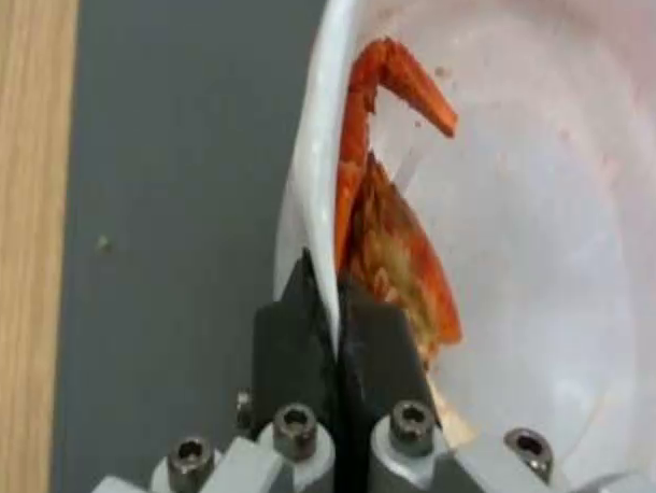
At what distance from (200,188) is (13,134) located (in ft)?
0.261

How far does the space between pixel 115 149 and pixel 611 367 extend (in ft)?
0.715

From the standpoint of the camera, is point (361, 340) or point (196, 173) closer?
point (361, 340)

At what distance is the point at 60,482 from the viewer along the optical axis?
0.160 m

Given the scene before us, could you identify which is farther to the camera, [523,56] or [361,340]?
[523,56]

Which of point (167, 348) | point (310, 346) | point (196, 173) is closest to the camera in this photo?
point (310, 346)

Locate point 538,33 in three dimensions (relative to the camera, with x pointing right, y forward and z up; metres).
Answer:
(0.076, 0.204, 0.058)

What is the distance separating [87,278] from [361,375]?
136mm

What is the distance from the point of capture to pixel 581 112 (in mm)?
215

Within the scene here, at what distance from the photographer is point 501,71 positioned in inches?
8.05

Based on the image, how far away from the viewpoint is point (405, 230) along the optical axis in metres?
0.166

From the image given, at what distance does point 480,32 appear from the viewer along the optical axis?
0.197m

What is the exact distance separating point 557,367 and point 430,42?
0.109m

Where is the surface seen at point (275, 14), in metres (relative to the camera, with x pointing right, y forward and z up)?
(-0.032, 0.316, 0.103)

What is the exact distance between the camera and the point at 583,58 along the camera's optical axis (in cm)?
20.9

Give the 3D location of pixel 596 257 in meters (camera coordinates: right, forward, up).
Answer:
(0.106, 0.219, -0.004)

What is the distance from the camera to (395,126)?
7.53 inches

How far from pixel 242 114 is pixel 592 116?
156mm

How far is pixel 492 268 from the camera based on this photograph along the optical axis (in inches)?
8.43

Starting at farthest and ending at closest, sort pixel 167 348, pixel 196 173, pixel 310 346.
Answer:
pixel 196 173 → pixel 167 348 → pixel 310 346

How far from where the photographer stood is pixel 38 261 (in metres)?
0.187

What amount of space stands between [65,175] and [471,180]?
164 mm

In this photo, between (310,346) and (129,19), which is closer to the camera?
(310,346)
